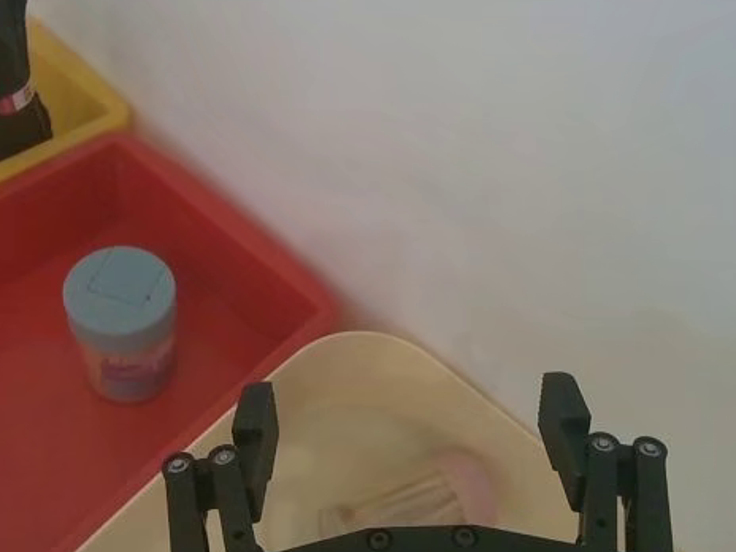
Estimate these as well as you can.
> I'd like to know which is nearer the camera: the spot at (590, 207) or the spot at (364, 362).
spot at (590, 207)
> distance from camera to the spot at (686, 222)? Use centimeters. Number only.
20.4
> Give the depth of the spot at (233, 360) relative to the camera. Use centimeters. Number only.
36.9
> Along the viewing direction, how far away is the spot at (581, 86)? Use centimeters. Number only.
20.5
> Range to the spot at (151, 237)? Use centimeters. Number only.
39.7
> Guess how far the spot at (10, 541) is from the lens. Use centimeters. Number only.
29.4
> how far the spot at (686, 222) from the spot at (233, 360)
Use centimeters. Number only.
25.7
